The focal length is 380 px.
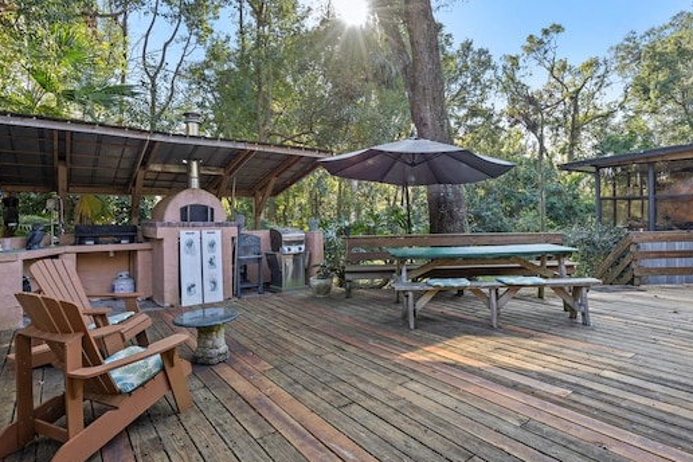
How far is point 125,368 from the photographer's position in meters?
2.16

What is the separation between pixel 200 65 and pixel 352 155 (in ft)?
26.0

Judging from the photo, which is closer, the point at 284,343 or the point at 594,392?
the point at 594,392

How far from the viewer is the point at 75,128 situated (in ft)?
14.6

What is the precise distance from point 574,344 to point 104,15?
34.5 feet

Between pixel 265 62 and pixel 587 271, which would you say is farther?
pixel 265 62

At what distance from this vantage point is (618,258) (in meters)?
6.38

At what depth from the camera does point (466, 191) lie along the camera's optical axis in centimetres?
1215

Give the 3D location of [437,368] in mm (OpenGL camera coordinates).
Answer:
(693, -1040, -2880)

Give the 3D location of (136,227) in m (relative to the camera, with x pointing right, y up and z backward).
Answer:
(-3.12, 0.06, -5.72)

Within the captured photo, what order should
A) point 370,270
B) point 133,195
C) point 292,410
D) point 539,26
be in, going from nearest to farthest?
point 292,410, point 370,270, point 133,195, point 539,26

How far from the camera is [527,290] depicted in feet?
18.8

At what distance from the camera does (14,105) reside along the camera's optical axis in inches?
229

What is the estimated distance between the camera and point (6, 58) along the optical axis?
5.91 meters

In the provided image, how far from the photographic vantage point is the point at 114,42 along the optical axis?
9.22 m

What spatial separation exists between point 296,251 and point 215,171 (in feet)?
6.70

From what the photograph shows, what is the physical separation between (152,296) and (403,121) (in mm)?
8552

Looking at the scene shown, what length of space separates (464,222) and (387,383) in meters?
4.38

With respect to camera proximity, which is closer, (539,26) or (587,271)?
(587,271)

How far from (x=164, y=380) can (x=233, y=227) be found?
12.1 feet

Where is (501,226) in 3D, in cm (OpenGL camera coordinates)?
(449, 15, -1074)

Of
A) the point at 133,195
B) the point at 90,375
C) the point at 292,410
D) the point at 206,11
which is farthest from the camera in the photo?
the point at 206,11

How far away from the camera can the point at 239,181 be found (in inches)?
288
